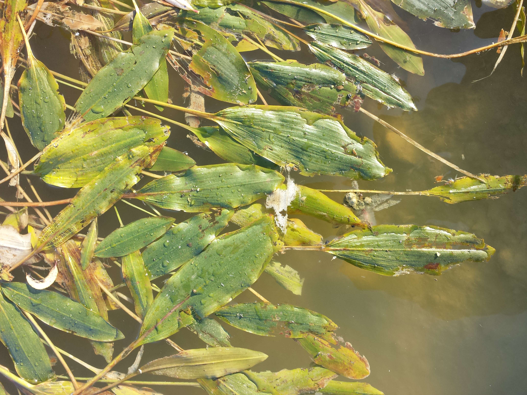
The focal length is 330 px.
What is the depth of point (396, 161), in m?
0.220
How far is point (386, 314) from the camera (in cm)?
22.5
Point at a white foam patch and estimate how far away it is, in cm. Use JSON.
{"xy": [282, 202], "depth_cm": 19.7}
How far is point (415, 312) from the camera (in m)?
0.224
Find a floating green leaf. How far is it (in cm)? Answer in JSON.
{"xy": [303, 140], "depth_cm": 19.1}
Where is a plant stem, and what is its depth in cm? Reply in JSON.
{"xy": [419, 145], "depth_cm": 21.1}
